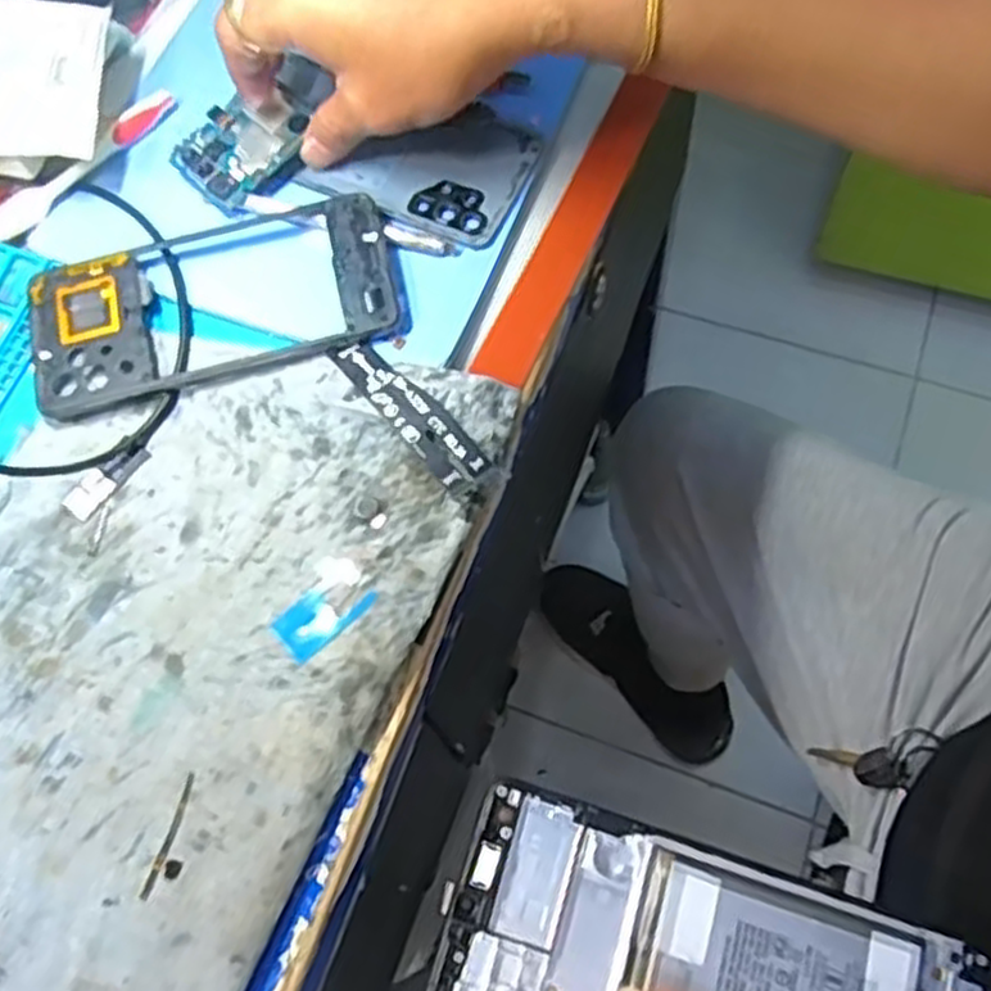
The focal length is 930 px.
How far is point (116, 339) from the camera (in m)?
0.397
